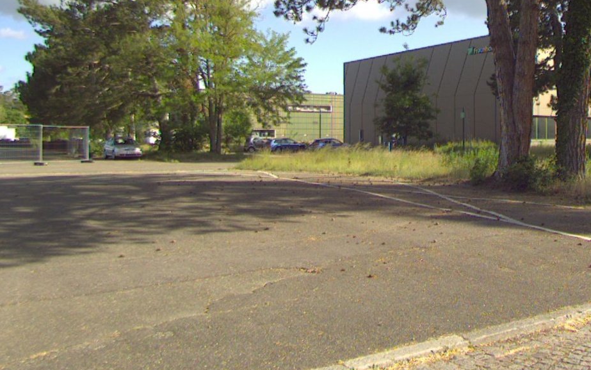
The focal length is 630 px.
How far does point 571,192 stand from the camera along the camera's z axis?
42.2 feet

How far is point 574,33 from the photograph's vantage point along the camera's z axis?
46.9 feet

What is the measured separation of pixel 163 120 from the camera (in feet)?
144

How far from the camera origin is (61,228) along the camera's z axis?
30.2 ft

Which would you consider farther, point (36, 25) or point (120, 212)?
point (36, 25)

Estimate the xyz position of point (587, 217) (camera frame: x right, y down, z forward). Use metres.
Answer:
(4.79, 0.53, 9.99)

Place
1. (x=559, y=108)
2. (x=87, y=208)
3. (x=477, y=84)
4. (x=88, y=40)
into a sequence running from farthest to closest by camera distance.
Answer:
1. (x=477, y=84)
2. (x=88, y=40)
3. (x=559, y=108)
4. (x=87, y=208)

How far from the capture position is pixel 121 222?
31.5ft

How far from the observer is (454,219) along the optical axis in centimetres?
979

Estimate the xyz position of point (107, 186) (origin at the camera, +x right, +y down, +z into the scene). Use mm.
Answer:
(-3858, -4, 13810)

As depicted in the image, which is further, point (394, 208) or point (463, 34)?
point (463, 34)

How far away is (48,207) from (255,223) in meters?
3.66

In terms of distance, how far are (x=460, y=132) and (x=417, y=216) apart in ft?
127

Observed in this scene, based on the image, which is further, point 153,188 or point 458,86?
point 458,86

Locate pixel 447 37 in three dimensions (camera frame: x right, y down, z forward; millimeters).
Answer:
(14497, -13459, 58156)

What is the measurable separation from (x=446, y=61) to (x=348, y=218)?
51.8 metres

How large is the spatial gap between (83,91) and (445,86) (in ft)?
106

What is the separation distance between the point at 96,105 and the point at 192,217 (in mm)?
37961

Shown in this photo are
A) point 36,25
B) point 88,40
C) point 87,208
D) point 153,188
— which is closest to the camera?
point 87,208

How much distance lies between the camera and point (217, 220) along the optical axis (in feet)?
32.2

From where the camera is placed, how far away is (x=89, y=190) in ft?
43.5

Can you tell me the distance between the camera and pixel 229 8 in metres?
40.8

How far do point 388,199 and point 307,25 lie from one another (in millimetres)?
3713
